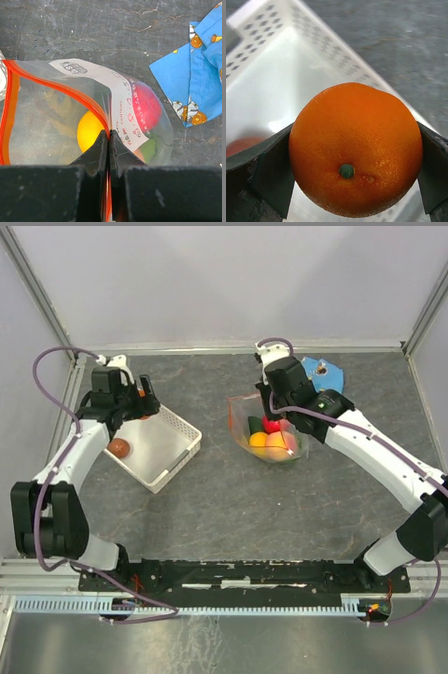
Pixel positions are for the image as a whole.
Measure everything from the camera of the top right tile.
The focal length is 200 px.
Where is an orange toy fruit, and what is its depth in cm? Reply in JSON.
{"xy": [355, 148], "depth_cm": 9.0}
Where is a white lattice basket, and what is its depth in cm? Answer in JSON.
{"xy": [269, 33], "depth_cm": 24.4}
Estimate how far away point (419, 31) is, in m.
0.323
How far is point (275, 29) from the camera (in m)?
0.249
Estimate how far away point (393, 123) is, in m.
0.098
